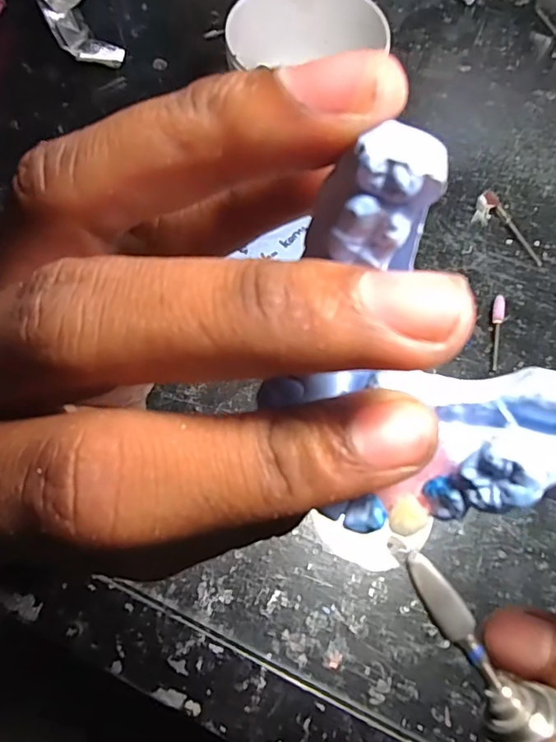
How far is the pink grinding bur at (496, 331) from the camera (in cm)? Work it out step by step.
Edges: (499, 294), (493, 371)
Real span ≈ 4.3 cm
Apparent span = √((499 - 493)² + (371 - 294)²) = 77 px
Focal length ≈ 510 px
Depth = focal length · real span / apparent span = 510 · 4.3 / 77 = 28.5 cm
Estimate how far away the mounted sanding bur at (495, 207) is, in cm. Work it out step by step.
Edges: (487, 190), (539, 267)
Real span ≈ 5.6 cm
Apparent span = √((539 - 487)² + (267 - 190)²) = 93 px
Depth = focal length · real span / apparent span = 510 · 5.6 / 93 = 30.7 cm
